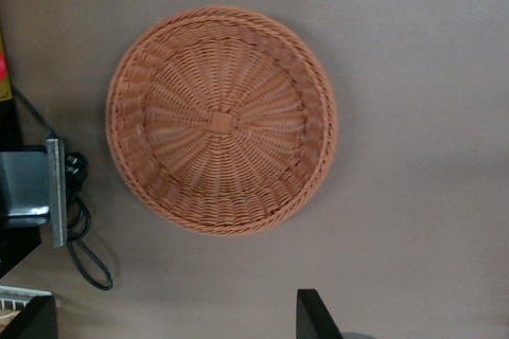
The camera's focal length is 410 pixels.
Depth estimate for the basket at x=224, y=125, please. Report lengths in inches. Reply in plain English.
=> From where the picture was taken, the basket at x=224, y=125 is about 21.8 inches away.
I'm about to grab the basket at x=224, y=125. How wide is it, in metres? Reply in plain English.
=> Measured across, the basket at x=224, y=125 comes to 0.290 metres.
